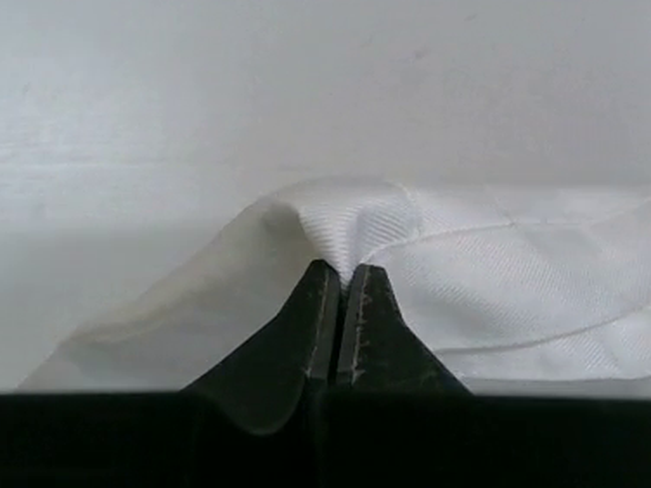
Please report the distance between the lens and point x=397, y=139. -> About 54.0 centimeters from the camera.
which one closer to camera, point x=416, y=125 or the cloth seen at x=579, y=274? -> The cloth seen at x=579, y=274.
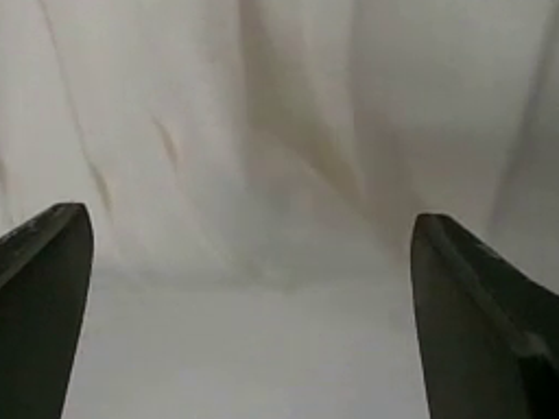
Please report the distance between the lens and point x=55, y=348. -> About 13.7 centimeters from the camera.
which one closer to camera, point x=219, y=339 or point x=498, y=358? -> Point x=498, y=358.
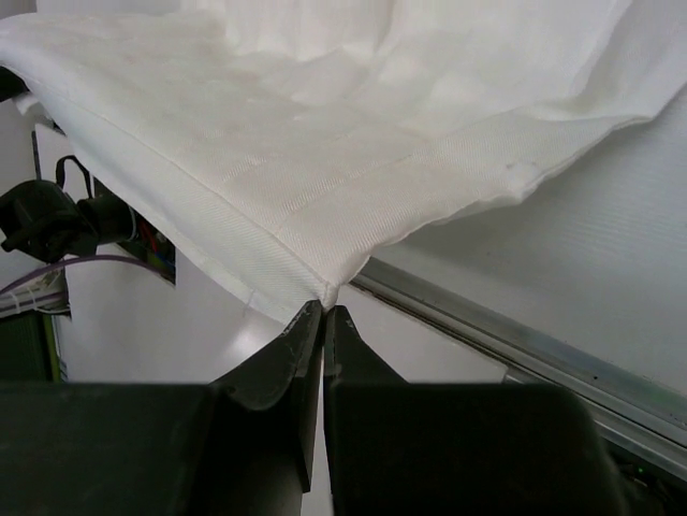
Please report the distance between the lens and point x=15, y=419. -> About 3.3 centimeters from the camera.
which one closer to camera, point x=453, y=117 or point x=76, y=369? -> Point x=453, y=117.
